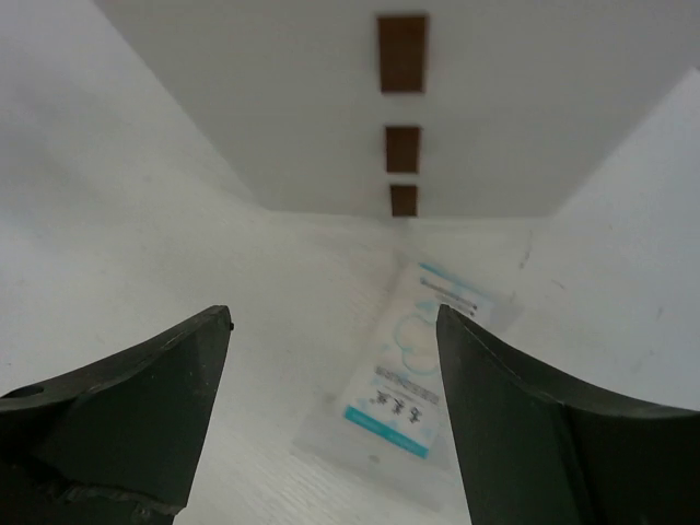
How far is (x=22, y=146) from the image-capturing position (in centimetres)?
43.4

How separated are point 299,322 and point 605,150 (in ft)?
0.809

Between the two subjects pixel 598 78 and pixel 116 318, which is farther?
pixel 116 318

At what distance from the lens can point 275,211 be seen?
1.251ft

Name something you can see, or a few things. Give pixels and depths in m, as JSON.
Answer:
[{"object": "sachet", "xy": [410, 373], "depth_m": 0.333}]

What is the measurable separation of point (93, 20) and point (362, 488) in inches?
21.43

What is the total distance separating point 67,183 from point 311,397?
0.319 meters

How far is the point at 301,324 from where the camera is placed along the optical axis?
35.3 cm

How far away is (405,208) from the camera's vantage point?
336 mm

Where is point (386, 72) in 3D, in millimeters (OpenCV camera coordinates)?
(16, -84, 183)

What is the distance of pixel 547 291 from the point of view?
0.335 m

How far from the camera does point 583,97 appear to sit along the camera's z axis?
203mm

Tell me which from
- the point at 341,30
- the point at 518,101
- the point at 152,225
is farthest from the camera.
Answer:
the point at 152,225

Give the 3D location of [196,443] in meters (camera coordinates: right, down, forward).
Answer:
(-0.043, 0.049, 0.118)

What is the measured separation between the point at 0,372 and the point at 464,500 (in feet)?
1.330

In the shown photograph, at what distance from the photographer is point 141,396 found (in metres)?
0.086

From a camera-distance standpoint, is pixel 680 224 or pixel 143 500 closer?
pixel 143 500

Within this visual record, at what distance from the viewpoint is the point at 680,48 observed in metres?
0.172
